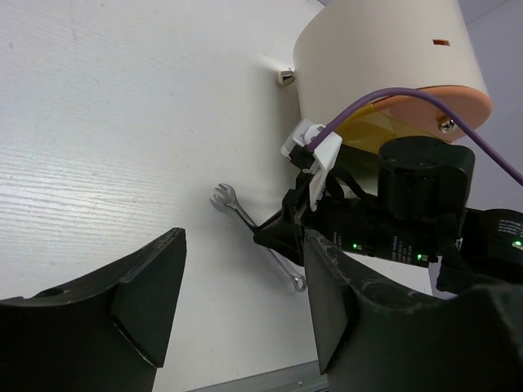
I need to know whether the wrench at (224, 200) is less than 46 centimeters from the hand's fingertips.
yes

